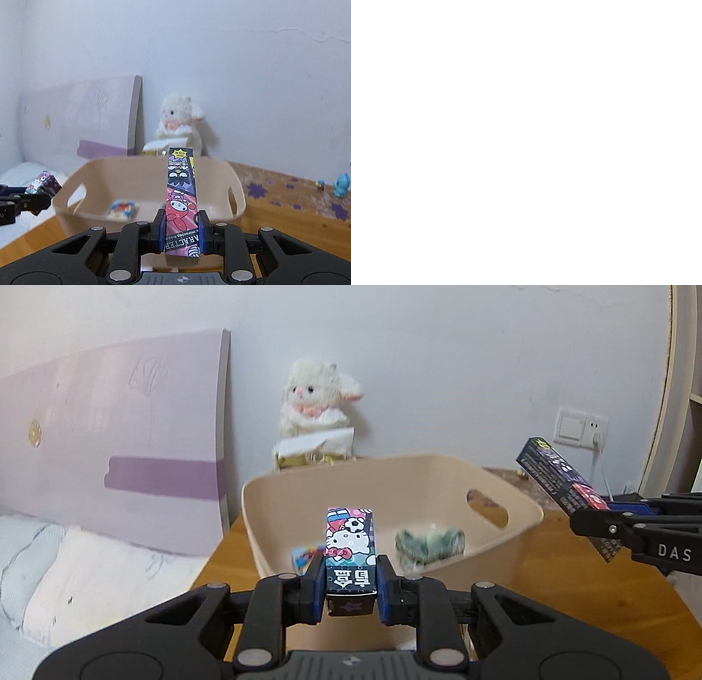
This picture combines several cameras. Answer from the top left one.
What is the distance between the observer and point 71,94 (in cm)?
101.5

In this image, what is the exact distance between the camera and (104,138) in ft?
2.889

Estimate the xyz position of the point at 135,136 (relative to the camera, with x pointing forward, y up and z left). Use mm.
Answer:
(892, 26, 173)

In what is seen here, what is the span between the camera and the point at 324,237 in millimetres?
324

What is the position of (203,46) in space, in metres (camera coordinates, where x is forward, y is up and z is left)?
(0.650, 0.329, -0.091)

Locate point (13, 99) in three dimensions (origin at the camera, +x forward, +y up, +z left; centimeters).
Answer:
(143.9, 44.7, 147.0)

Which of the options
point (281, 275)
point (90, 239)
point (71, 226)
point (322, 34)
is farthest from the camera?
point (322, 34)

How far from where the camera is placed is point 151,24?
0.724 metres

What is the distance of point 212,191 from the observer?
17.15 inches

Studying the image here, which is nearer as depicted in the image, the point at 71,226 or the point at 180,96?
the point at 71,226

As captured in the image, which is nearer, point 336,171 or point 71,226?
point 71,226

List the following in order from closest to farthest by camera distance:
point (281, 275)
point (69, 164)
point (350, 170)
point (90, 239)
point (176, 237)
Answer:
point (281, 275), point (90, 239), point (176, 237), point (350, 170), point (69, 164)

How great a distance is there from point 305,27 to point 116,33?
2.469 ft

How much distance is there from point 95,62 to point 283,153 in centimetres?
92.3

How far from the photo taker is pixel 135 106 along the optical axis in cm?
81.3

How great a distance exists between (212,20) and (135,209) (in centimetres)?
62.1

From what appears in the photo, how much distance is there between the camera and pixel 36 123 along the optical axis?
1.299 meters

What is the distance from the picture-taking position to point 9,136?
4.687 feet

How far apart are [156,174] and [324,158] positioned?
0.513 metres

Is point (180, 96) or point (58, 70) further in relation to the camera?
point (58, 70)

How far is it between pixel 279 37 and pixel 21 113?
1.960 meters

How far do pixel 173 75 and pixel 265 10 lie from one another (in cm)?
39.9

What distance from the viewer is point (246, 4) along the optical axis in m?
0.528
